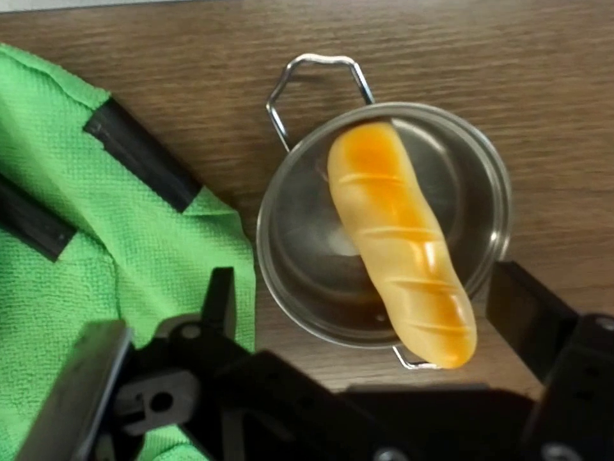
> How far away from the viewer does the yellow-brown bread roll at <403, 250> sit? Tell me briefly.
Depth: 17.3 centimeters.
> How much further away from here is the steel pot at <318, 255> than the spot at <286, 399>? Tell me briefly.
By about 12.6 centimeters.
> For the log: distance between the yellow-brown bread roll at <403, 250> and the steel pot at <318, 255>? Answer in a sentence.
The distance is about 4.8 centimeters.
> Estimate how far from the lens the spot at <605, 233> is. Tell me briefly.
Roughly 22.5 centimeters from the viewpoint.
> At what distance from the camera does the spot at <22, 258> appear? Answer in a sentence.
The camera is 19.6 centimeters from the spot at <22, 258>.
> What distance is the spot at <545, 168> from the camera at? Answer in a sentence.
The depth is 21.2 centimeters.
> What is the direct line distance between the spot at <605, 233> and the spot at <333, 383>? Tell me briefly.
Best guess: 14.7 centimeters.
